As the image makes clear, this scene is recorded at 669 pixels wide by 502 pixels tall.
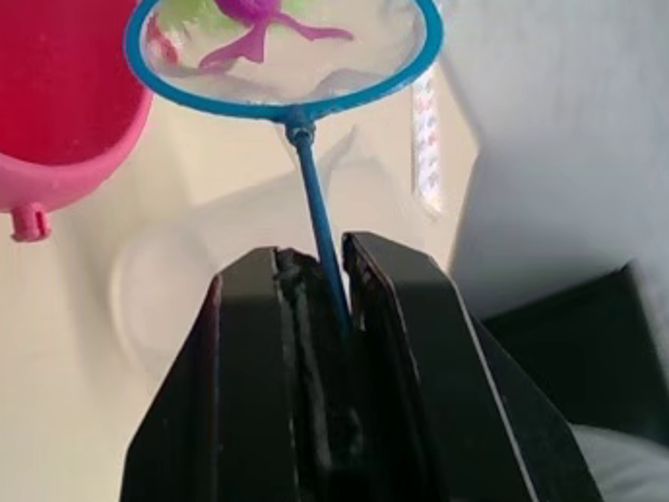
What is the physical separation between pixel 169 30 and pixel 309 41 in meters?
0.04

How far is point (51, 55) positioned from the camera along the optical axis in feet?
0.80

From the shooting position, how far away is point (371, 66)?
0.20 metres

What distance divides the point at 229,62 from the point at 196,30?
1.3 centimetres

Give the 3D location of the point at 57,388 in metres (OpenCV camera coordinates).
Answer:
(-0.111, 0.055, 0.302)

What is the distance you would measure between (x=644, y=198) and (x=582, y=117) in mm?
137

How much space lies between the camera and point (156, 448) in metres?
0.07

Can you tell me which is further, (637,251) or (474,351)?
(637,251)

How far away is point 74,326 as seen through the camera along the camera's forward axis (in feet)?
1.04

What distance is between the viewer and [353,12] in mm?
209

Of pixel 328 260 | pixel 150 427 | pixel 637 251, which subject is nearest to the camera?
pixel 150 427

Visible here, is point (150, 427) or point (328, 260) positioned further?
point (328, 260)

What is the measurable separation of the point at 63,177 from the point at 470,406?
165 mm

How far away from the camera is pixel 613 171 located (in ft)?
3.09

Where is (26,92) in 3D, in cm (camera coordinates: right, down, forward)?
(-10.2, -5.3, 24.4)

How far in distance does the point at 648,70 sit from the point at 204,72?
2.560ft

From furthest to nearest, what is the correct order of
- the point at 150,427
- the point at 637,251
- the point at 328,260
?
the point at 637,251 → the point at 328,260 → the point at 150,427

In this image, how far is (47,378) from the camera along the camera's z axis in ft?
0.98

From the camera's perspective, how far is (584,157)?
3.081ft

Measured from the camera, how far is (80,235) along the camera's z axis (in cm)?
32.8

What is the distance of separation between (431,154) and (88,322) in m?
0.50

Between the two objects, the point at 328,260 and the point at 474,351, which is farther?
the point at 328,260

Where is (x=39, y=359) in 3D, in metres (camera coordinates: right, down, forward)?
(-0.117, 0.043, 0.296)
